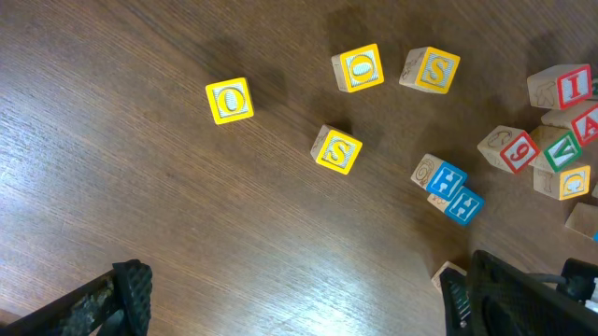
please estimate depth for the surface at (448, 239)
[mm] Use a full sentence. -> Measured from the camera, the surface at (448, 239) is 327 millimeters away.
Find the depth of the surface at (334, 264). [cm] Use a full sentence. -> The surface at (334, 264) is at a depth of 32 centimeters.
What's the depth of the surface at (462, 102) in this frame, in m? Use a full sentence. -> The distance from the camera to the surface at (462, 102) is 0.28 meters.
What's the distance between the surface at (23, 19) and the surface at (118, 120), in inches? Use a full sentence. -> The distance from the surface at (23, 19) to the surface at (118, 120) is 4 inches.
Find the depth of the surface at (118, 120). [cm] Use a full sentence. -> The range from the camera to the surface at (118, 120) is 25 centimeters.
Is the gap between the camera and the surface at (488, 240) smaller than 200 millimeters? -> no
